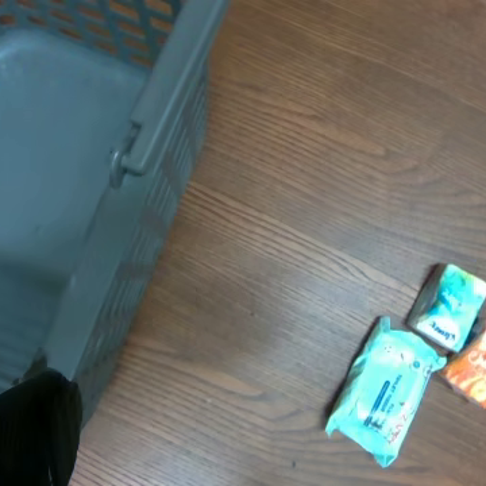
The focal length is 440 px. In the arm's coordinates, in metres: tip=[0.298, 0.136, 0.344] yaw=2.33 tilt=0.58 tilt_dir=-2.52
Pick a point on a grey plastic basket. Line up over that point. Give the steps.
Grey plastic basket: pixel (29, 100)
Spot straight below the gripper: (252, 319)
Error right in the image ≈ -0.221 m
Error up in the image ≈ 0.210 m
Image right, in the arm's axes = (cos(yaw), sin(yaw)) = (cos(2.33), sin(2.33)) = (-0.688, 0.725)
Image up, in the arm's axes = (-sin(yaw), cos(yaw)) = (-0.725, -0.688)
Move = error right · image right + error up · image up = -0.221 · (-0.688, 0.725) + 0.210 · (-0.725, -0.688) = (0.000, -0.305) m
Target = tip + move = (0.298, 0.136) + (0.000, -0.305) = (0.298, -0.169) m
Length of the move = √(0.000² + (-0.305)²) = 0.305 m
Lined up to begin with (within 0.02 m)? 0.305 ≥ 0.02, so no
